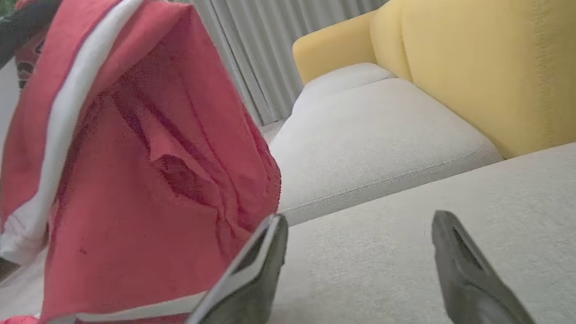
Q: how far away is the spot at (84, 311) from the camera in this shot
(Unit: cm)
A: About 19.5 cm.
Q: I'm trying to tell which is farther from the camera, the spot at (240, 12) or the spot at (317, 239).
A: The spot at (240, 12).
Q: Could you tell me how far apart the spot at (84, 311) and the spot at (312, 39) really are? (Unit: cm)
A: About 285.3 cm.
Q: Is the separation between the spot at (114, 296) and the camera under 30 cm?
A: Yes.
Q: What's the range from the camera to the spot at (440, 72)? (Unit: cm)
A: About 101.3 cm.
